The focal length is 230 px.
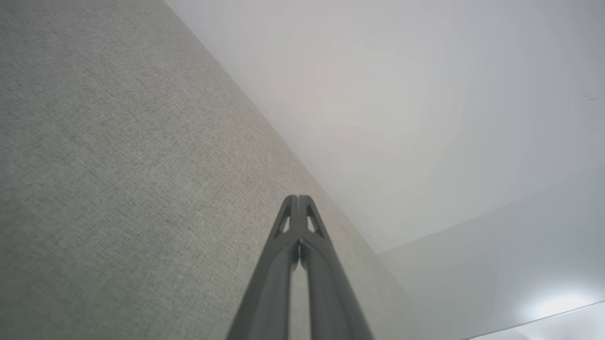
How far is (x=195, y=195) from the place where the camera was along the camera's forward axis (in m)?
0.205

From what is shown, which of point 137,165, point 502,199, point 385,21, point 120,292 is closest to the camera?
point 120,292

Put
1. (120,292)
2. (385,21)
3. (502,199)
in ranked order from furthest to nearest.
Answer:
1. (502,199)
2. (385,21)
3. (120,292)

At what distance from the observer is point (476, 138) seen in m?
0.572

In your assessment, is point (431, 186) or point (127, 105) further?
point (431, 186)

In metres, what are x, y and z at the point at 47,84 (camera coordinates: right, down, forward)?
(-0.178, -0.055, 0.151)

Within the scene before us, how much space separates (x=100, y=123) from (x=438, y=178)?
73.4 centimetres

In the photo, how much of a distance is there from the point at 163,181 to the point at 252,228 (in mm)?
96

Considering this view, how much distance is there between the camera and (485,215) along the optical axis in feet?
2.343

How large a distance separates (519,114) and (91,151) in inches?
29.40

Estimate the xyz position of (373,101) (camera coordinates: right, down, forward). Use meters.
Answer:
(0.173, -0.152, 0.576)

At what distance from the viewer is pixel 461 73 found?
49.3 centimetres

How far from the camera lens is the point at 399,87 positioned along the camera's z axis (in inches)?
21.57

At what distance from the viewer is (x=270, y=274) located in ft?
0.215

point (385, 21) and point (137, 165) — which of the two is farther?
point (385, 21)

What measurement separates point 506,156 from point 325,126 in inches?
18.68

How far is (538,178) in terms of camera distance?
0.614 m

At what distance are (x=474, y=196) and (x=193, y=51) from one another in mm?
797

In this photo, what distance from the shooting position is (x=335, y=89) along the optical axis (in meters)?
0.573

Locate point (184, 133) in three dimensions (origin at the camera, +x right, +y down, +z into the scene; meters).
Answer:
(-0.118, -0.029, 0.231)

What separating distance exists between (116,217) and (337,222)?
0.352 m

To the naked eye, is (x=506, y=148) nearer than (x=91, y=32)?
No

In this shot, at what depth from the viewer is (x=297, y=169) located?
0.417 m
